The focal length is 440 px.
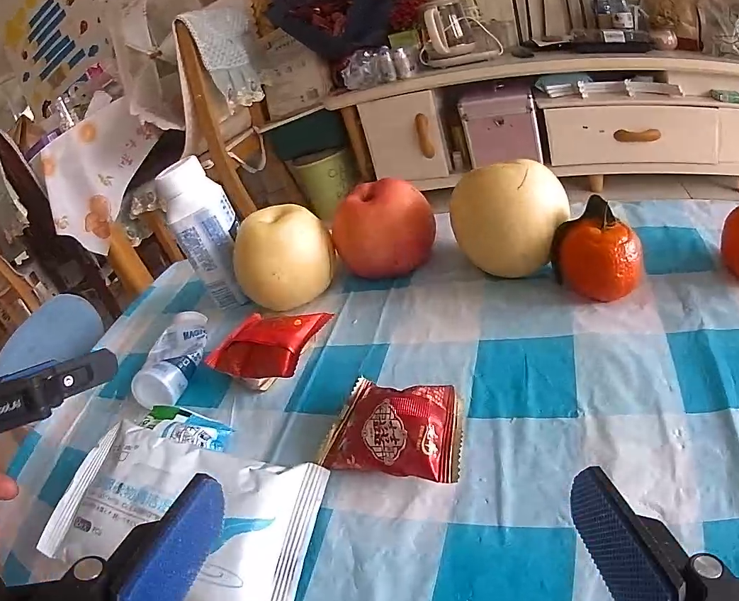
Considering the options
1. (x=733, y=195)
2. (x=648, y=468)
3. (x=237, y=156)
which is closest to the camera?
(x=648, y=468)

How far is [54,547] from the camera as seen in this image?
0.156 m

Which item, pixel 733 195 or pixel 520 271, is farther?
pixel 733 195

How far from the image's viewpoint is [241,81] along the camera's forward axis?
4.099 feet

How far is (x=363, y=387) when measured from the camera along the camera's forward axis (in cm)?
23.1

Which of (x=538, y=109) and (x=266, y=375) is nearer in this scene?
(x=266, y=375)

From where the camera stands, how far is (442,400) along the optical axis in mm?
193

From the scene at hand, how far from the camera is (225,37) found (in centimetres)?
115.5

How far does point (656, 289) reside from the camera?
230 millimetres

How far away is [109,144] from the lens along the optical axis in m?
1.174

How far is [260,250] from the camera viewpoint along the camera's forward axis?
0.305 metres

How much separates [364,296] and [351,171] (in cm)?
128.9

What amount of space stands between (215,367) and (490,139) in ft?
3.693

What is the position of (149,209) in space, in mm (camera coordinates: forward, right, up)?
(1388, -780, 341)

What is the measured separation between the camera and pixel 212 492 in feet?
0.331

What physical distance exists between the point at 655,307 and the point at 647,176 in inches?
49.86

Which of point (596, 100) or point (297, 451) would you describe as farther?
point (596, 100)

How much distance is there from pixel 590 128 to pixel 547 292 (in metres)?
1.081

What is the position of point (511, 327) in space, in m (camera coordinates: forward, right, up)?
(0.248, 0.084, -0.015)

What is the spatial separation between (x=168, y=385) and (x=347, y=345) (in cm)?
13.1

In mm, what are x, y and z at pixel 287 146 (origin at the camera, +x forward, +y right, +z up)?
(1516, -304, 572)

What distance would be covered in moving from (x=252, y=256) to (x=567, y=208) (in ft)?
0.713

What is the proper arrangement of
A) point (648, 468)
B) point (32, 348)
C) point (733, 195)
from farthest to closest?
point (733, 195)
point (32, 348)
point (648, 468)
